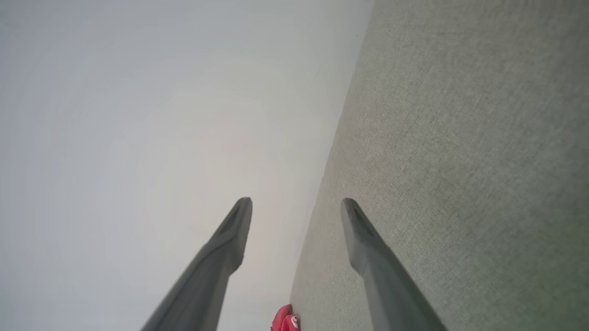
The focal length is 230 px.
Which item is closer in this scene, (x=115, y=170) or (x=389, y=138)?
(x=389, y=138)

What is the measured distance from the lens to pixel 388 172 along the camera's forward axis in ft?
0.683

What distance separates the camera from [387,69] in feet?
0.747

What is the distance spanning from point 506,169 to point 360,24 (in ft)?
1.587

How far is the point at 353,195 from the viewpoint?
0.889ft

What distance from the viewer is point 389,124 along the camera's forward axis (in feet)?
0.703

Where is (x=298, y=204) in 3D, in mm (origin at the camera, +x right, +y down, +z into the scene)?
(14, 69, 730)

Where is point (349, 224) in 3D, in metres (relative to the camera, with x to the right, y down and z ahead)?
(0.023, 0.017, 0.094)

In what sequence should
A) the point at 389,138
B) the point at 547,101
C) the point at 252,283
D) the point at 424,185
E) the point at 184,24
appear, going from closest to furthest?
1. the point at 547,101
2. the point at 424,185
3. the point at 389,138
4. the point at 184,24
5. the point at 252,283

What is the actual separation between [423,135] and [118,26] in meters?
0.594

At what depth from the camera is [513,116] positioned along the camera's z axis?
0.112 m

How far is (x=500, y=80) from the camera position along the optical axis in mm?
119

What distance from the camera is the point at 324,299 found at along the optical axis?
333 mm

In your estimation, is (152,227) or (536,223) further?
(152,227)

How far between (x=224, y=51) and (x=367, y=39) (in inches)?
12.56

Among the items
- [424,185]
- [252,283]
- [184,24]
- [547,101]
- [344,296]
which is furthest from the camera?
[252,283]

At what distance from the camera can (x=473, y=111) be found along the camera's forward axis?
0.134 meters

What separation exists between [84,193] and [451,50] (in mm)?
813

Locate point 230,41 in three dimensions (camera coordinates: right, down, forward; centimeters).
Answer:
(-13.4, -29.7, 47.0)

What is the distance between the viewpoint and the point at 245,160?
0.625m

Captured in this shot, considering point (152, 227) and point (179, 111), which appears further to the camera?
point (152, 227)

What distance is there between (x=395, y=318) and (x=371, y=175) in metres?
0.189

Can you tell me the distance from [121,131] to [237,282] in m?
0.677
